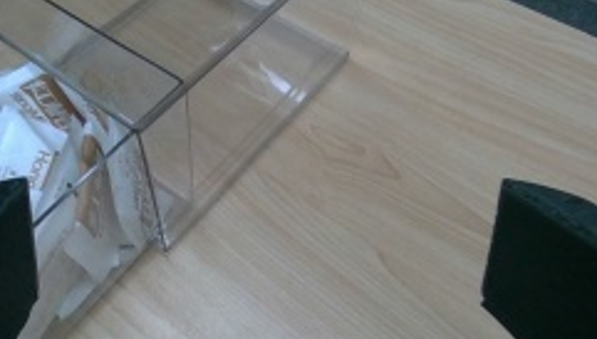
16 centimeters: is the box at (184, 107) farther than that from the camera?
Answer:
yes
which one closer to camera, the point at (234, 58) or the point at (226, 23)?
Answer:
The closer one is the point at (234, 58).
If you measured from the camera, would the point at (387, 174) or the point at (392, 35) be closer?
Answer:
The point at (387, 174) is nearer.
